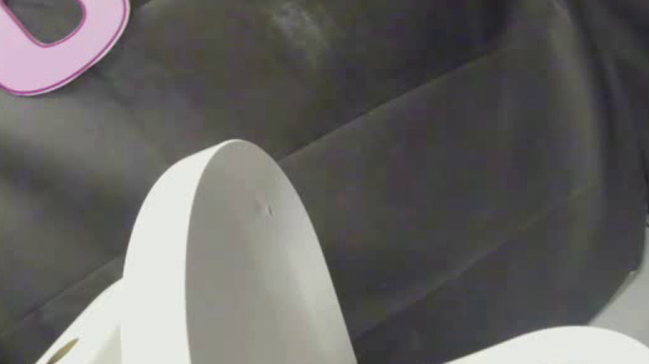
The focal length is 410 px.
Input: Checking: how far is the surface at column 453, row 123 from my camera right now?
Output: Roughly 70.3 cm.
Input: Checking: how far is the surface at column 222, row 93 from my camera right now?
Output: Roughly 58.7 cm.
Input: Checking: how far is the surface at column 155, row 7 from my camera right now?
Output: Roughly 53.4 cm.
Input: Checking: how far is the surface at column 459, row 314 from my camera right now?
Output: Roughly 74.9 cm.
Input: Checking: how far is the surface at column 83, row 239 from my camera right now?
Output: Roughly 54.1 cm.
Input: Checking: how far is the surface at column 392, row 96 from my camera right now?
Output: Roughly 66.4 cm.
